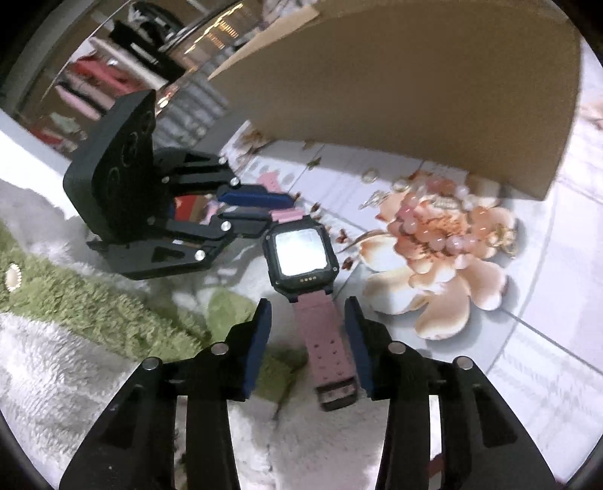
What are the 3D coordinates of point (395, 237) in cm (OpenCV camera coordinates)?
(6.6, -0.8, 16.7)

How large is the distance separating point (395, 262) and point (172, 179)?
0.211 m

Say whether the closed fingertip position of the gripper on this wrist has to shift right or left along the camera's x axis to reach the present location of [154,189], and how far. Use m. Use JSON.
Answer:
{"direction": "left", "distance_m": 0.130}

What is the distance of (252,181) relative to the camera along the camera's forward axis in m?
0.308

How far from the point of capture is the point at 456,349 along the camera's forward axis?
0.367 ft

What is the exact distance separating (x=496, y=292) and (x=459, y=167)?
101mm

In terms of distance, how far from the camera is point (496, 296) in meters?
0.108

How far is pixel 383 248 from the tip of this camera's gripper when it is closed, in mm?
78

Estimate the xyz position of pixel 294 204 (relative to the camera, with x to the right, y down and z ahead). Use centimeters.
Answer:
(-1.5, -4.4, 23.6)

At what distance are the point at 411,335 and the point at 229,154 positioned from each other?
1.336ft

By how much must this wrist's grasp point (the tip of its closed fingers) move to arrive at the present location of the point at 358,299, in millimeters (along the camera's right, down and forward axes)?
(36, 3, 39)

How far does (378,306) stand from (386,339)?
0.234 ft

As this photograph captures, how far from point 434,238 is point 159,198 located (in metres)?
0.223

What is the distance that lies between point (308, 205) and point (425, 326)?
157 mm

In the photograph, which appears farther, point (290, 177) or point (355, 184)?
point (290, 177)

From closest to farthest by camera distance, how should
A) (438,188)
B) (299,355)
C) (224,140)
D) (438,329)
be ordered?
(438,329) < (438,188) < (299,355) < (224,140)

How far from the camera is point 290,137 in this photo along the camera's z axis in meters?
0.287

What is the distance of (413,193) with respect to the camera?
0.565 feet

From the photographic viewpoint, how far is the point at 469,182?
143 millimetres

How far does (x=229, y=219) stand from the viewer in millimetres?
207

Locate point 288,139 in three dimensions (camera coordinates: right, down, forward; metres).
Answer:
(-0.028, -0.148, 0.295)

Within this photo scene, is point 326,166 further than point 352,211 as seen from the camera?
Yes

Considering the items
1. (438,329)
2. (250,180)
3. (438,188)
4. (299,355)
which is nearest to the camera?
(438,329)

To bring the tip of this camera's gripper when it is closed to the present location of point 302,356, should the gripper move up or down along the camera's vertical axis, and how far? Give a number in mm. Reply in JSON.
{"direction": "down", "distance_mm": 62}

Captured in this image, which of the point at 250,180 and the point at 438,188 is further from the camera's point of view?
the point at 250,180

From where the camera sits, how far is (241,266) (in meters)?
0.260

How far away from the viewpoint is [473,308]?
0.381 feet
